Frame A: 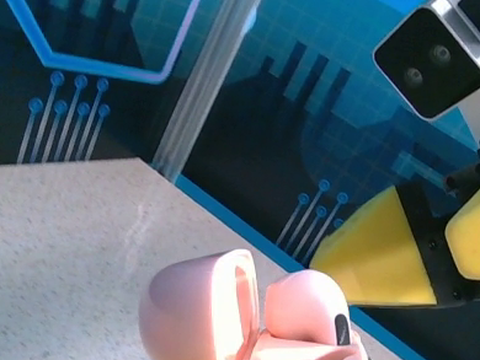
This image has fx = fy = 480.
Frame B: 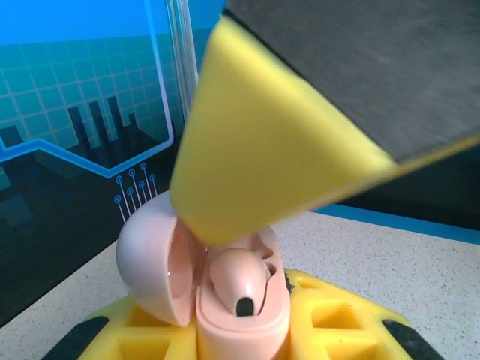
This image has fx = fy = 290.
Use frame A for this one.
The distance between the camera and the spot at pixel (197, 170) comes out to 0.89 metres.
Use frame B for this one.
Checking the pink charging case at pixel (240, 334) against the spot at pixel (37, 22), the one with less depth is the pink charging case at pixel (240, 334).
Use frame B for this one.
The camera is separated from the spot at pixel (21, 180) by 0.46 metres.
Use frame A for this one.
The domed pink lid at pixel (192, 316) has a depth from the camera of 0.07 metres.
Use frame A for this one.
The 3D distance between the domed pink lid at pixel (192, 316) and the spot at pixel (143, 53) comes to 0.71 metres.
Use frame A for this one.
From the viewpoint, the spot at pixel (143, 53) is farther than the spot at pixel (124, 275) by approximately 0.18 metres.
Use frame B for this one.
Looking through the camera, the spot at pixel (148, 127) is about 0.69 metres away.
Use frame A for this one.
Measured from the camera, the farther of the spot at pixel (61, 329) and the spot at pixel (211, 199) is the spot at pixel (211, 199).
